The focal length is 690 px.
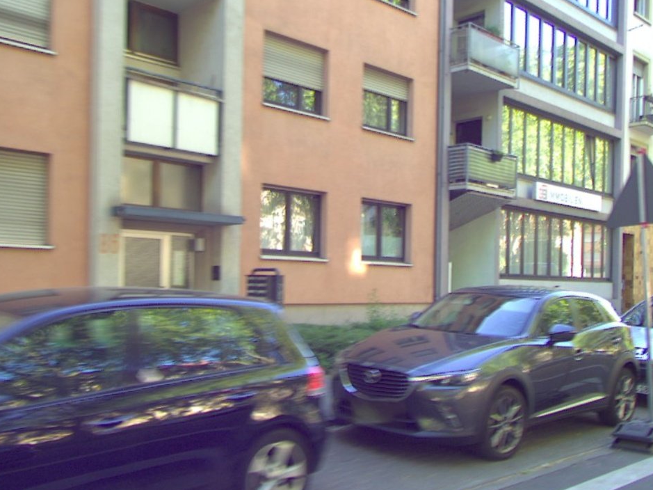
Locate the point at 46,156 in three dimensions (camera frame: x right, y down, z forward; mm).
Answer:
(-4316, -1307, 10354)

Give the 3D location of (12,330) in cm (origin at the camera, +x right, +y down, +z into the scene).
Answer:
(-160, 42, 336)

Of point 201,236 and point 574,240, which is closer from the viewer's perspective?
point 201,236

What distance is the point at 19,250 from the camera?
32.3 ft

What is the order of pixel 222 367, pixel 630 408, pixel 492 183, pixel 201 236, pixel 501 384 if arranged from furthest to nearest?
pixel 492 183
pixel 201 236
pixel 630 408
pixel 501 384
pixel 222 367

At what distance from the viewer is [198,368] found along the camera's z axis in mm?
4646

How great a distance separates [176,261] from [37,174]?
2931mm

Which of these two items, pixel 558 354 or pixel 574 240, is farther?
pixel 574 240

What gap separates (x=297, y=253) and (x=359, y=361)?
7367 mm

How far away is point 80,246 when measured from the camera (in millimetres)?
10570

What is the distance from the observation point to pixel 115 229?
10.7m

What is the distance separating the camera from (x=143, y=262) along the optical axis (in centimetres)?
1174

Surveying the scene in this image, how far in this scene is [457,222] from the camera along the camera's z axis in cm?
1983

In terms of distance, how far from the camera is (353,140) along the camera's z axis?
49.8 feet

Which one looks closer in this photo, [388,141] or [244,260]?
[244,260]

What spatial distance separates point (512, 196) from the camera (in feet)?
63.9

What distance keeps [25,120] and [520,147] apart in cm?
1487

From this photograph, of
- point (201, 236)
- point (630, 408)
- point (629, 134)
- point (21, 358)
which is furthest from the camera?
point (629, 134)

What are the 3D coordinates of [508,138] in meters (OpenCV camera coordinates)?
(5.09, -2.86, 20.38)

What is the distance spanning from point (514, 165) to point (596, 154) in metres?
7.15

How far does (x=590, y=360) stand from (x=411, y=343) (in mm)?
2186

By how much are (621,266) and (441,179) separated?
423 inches

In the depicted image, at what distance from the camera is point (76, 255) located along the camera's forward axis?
1051 centimetres
